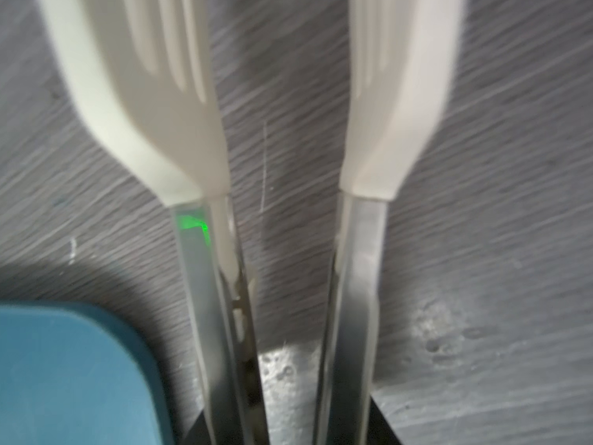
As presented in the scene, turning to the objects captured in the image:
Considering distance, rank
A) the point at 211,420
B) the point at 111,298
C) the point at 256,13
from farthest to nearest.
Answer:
the point at 111,298
the point at 256,13
the point at 211,420

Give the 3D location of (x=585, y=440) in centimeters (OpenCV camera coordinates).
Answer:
(9.3, 6.6, 8.6)

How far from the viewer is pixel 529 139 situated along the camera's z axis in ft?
0.24

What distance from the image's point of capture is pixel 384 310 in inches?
3.56

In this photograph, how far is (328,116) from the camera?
0.269ft

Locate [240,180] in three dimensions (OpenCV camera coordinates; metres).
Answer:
(-0.019, -0.013, 0.091)

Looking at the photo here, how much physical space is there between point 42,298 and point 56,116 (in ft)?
0.25

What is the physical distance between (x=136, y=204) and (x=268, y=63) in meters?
0.07

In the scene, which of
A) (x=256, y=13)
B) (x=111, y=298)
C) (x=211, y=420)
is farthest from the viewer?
(x=111, y=298)

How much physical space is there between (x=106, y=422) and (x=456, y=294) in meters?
0.16

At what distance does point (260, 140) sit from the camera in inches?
3.43

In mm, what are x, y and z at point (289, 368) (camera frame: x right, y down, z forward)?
(-3, 53, 102)

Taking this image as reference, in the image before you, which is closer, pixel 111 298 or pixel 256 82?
pixel 256 82

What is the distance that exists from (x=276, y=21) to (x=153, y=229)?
8.0cm

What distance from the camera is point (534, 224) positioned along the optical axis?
78 mm

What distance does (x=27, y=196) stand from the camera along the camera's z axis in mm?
108

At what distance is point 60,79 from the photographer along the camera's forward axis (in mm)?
96

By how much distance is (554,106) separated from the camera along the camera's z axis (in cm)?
7.2

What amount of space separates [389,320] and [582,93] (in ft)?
0.26

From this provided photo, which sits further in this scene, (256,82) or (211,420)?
(256,82)

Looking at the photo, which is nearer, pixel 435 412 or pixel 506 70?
pixel 506 70

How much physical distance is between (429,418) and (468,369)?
0.02 meters

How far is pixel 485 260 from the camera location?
8.2cm
